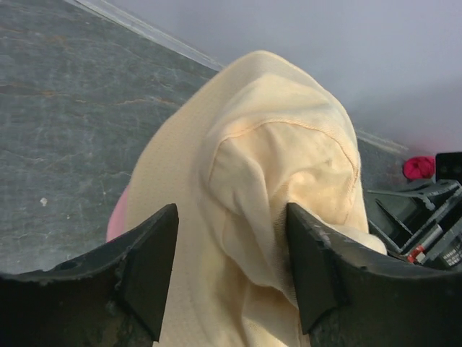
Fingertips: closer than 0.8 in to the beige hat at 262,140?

No

